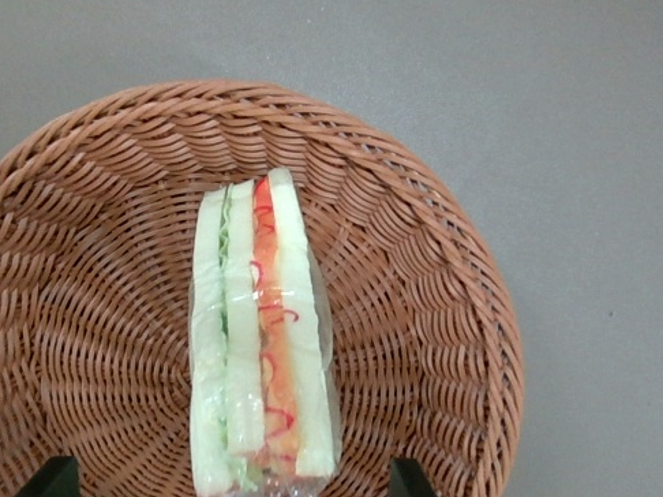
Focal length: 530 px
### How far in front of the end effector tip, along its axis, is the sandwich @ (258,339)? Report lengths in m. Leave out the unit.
0.040

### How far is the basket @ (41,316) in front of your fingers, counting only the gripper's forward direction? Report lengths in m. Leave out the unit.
0.140

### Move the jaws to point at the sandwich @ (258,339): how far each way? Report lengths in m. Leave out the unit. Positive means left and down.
-0.005, -0.030

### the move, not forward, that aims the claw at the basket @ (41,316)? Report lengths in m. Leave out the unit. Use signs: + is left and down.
+0.121, -0.019

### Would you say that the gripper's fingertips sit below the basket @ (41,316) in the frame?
yes

